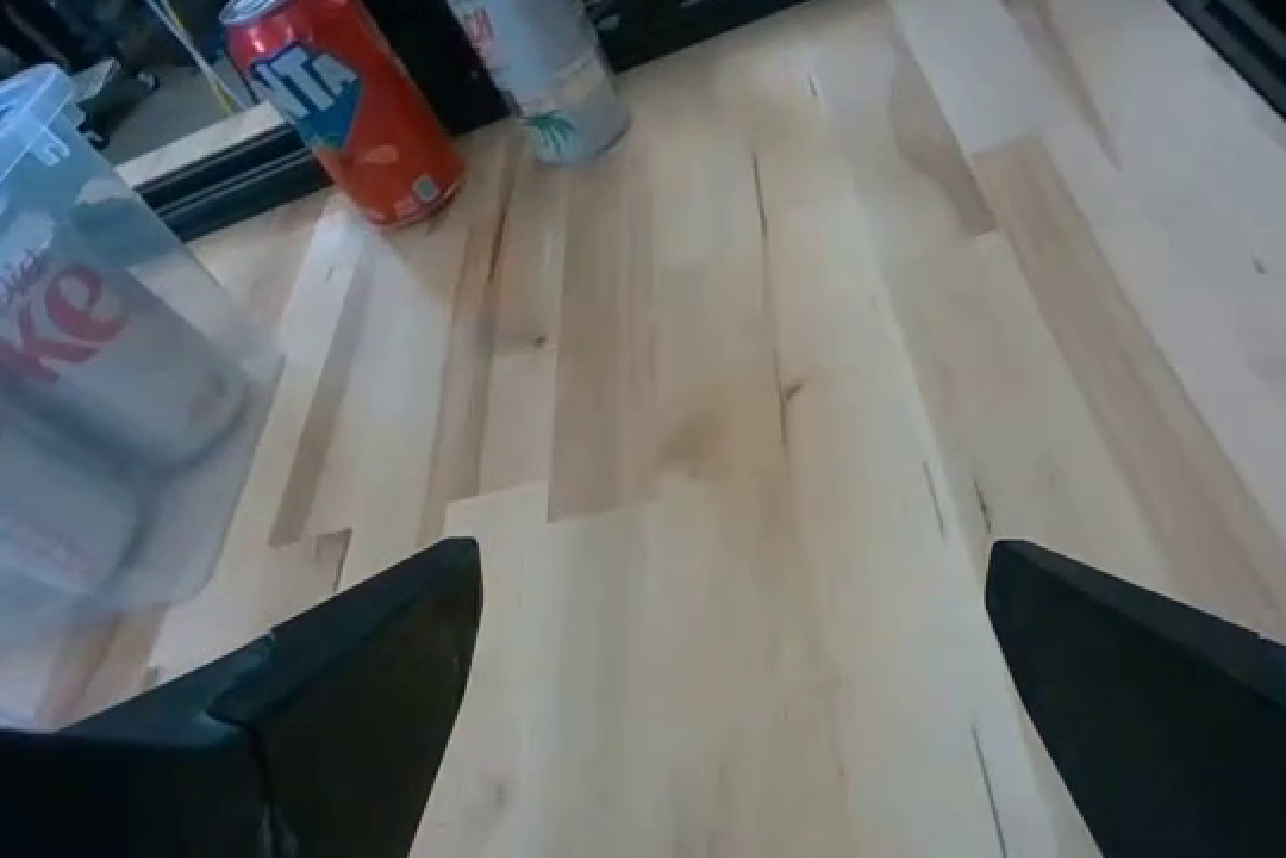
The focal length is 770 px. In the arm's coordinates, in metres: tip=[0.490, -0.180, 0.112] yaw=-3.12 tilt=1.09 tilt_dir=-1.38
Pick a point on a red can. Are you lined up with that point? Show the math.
Red can: pixel (315, 58)
Spot straight below the gripper: (851, 794)
Gap right in the picture ≈ -0.183 m
Gap up in the picture ≈ 0.307 m
Picture right, in the arm's axes = (cos(yaw), sin(yaw)) = (cos(-3.12), sin(-3.12)) = (-1.000, -0.022)
Picture up, in the arm's axes = (-sin(yaw), cos(yaw)) = (0.022, -1.000)
Move = gap right * picture right + gap up * picture up = -0.183 * (-1.000, -0.022) + 0.307 * (0.022, -1.000) = (0.190, -0.303) m
Target = tip + move = (0.490, -0.180) + (0.190, -0.303) = (0.680, -0.483) m
Distance to move = sqrt(0.190^2 + (-0.303)^2) = 0.358 m
Lined up (within 0.02 m)? 0.358 >= 0.02, so no
